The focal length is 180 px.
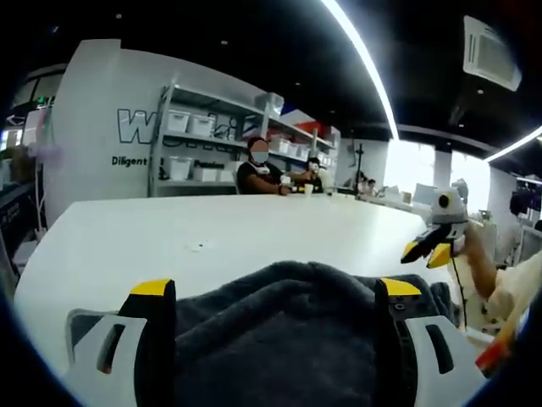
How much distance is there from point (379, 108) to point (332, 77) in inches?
70.15

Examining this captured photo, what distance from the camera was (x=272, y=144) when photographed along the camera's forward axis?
316.1cm

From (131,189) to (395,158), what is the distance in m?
7.087

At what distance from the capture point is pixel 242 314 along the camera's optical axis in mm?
188

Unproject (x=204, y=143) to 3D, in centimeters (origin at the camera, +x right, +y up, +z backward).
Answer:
(-109.9, 93.4, -257.1)

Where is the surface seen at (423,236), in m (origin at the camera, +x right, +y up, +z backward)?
(0.260, -0.057, -0.228)

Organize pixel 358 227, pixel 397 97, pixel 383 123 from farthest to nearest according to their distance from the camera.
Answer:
pixel 383 123, pixel 397 97, pixel 358 227

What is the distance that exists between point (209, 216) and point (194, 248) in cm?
26.7

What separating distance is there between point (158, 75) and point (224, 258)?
281.1cm

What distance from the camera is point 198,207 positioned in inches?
29.28

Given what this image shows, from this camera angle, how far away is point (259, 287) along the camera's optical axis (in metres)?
0.245

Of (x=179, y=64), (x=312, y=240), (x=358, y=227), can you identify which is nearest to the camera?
(x=312, y=240)

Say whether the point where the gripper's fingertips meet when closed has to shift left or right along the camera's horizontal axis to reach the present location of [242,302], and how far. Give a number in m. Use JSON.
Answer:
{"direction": "left", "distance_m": 0.038}

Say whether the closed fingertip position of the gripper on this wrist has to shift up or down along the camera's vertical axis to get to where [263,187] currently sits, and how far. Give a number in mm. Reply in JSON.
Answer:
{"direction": "up", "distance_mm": 182}

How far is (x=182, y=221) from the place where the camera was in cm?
53.3

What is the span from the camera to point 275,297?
0.728ft

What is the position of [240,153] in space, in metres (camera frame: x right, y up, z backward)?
(-0.619, 0.888, -3.122)

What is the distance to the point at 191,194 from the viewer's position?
2.595m

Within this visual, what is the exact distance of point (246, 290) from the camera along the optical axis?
0.777 feet

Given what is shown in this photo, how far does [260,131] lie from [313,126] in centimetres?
226.9

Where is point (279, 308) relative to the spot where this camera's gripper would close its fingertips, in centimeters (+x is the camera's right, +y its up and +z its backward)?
(0.9, -9.2, -9.0)

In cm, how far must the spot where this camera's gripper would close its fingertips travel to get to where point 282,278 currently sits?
15.3

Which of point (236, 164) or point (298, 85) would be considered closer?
point (236, 164)

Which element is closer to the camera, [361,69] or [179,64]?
[179,64]

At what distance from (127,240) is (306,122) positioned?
495.7cm

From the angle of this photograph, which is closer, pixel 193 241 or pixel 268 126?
pixel 193 241

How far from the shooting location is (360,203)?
1.714 metres
